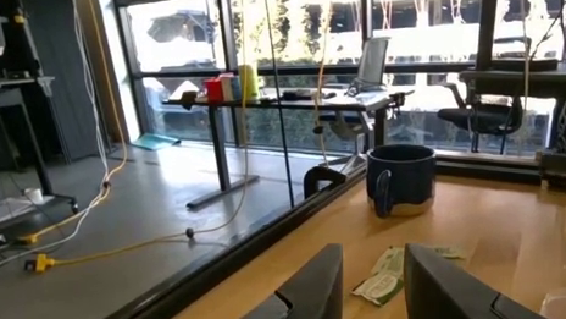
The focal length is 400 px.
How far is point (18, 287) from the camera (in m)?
2.044
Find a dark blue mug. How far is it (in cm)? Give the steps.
Location: (401, 164)
Endpoints: (366, 180), (434, 180)
Size in pixels = 434 - 366 = 68 px
Real size: about 10.2 cm
Distance from the camera = focal length * real size / size in pixels = 400 * 10.2 / 68 = 60.0 cm
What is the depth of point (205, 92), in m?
2.551
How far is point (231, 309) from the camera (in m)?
0.397
